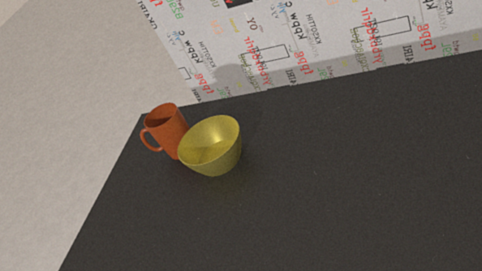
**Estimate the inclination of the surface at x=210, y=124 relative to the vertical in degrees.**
15

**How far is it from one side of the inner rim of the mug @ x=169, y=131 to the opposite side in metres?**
0.082

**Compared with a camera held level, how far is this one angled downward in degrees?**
38

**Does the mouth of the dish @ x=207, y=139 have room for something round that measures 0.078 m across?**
yep

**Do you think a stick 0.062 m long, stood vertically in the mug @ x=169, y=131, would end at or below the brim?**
yep

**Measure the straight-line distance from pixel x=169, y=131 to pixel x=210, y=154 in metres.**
0.107

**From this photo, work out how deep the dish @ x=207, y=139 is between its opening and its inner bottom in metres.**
0.058

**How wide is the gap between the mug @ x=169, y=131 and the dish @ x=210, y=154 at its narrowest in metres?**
0.015

